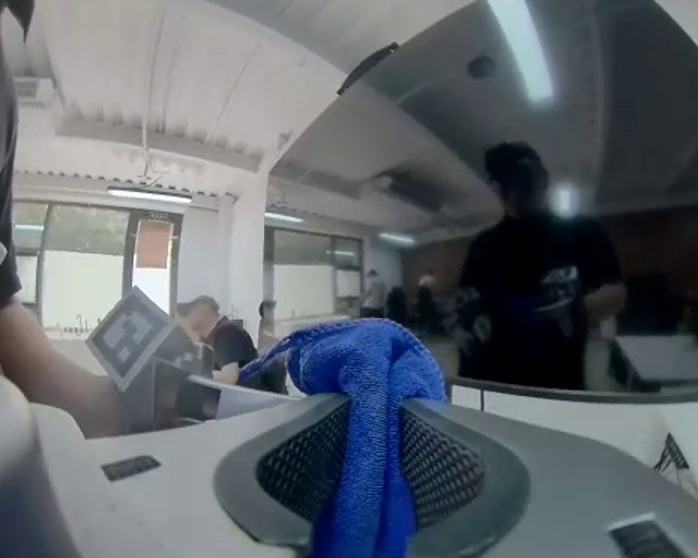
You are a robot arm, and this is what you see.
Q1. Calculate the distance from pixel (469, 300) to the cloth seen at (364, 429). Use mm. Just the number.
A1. 243

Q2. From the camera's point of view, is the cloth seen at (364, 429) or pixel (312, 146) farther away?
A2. pixel (312, 146)

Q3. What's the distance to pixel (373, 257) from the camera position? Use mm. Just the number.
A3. 423

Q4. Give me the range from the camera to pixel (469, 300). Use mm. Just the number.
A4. 276

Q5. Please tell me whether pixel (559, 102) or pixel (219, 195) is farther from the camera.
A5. pixel (219, 195)

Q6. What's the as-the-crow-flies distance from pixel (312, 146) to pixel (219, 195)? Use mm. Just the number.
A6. 4505

